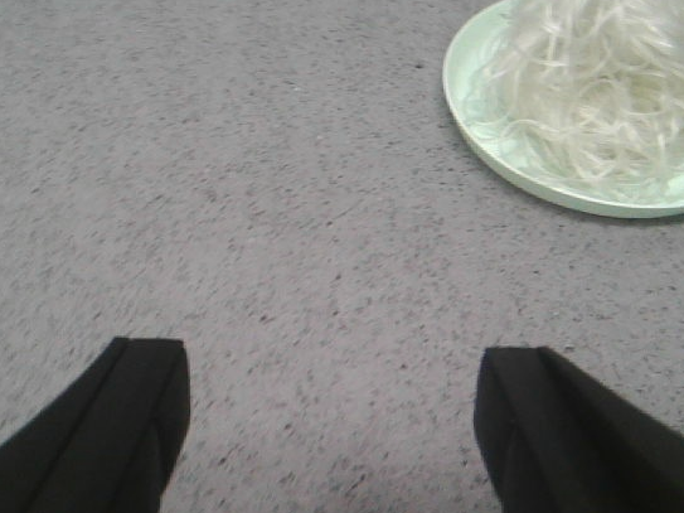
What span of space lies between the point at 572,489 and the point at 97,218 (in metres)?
0.294

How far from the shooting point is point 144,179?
1.111 feet

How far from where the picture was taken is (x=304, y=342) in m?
0.278

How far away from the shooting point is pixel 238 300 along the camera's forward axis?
0.958 feet

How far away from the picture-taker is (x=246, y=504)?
0.787 feet

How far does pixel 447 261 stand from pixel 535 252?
0.043m

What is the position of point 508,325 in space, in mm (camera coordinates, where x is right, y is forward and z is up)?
(75, 279, -31)

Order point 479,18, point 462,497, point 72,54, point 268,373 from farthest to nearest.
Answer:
point 72,54 > point 479,18 > point 268,373 > point 462,497

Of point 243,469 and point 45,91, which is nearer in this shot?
point 243,469

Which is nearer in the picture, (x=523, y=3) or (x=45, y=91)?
(x=523, y=3)

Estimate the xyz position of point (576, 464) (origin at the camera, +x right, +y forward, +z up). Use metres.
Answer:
(0.031, 0.084, -0.028)

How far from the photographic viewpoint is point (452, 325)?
0.280 m

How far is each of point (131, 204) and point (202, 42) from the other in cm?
14.2

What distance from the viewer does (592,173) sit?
0.312 metres

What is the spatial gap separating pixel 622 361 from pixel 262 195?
0.623 feet

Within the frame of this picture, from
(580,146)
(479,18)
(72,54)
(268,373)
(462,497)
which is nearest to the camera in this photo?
(462,497)

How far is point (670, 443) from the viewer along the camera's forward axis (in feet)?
0.259

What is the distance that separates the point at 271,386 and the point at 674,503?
0.689 ft

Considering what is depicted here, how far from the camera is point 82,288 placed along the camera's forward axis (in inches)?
11.78

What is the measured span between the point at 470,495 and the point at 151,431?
7.08 inches

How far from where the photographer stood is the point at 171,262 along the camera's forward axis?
0.306 metres

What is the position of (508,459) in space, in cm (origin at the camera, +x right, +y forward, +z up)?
(2.5, 9.6, -3.1)
